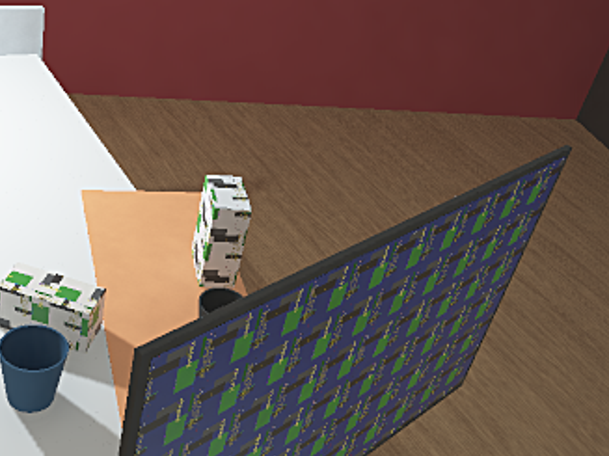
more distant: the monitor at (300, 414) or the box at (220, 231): The box
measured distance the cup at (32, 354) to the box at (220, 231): 359 mm
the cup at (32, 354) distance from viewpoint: 1164 mm
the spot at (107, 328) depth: 1300 mm
